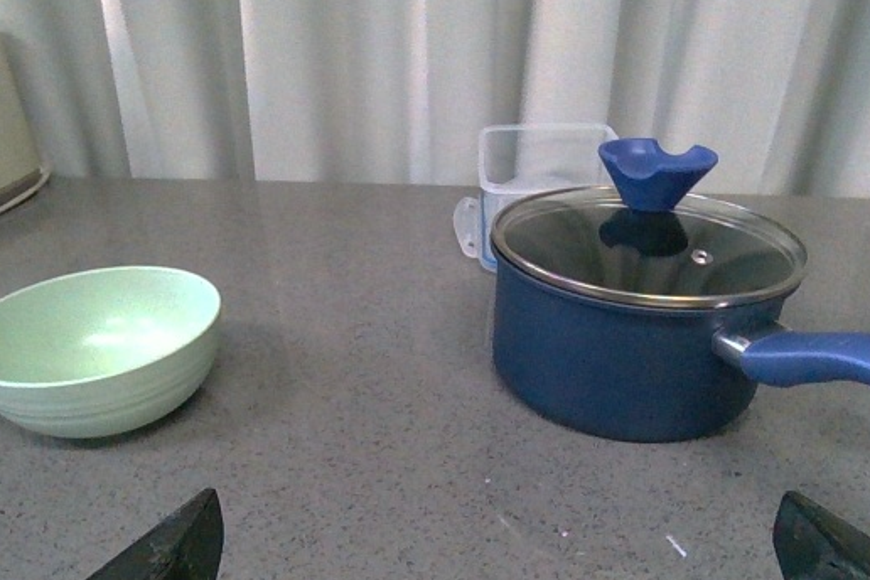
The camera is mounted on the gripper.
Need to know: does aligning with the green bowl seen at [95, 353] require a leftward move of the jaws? Yes
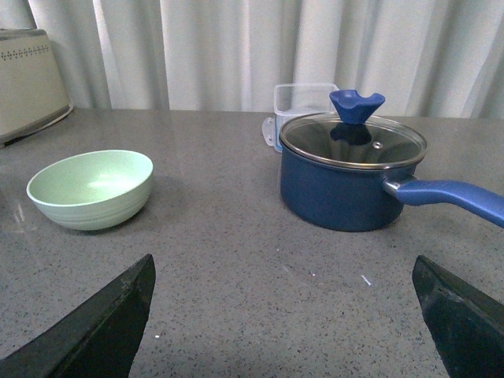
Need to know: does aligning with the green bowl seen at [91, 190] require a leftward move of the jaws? Yes
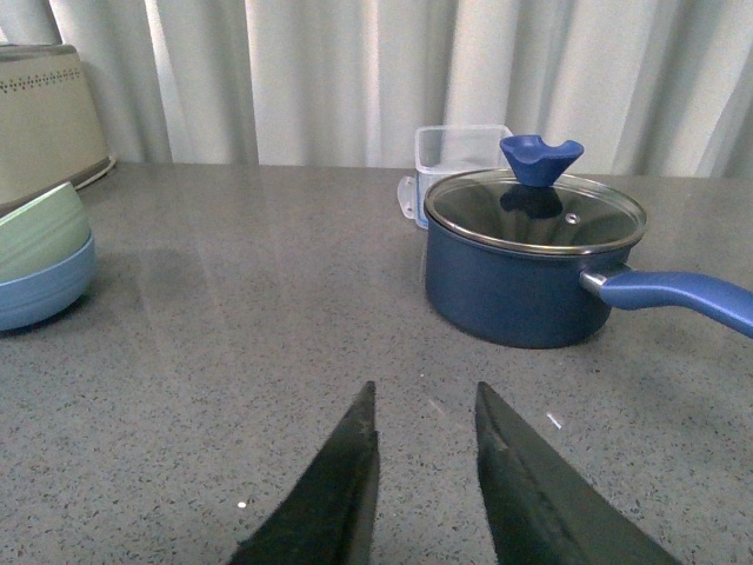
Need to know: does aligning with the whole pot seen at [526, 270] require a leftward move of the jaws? No
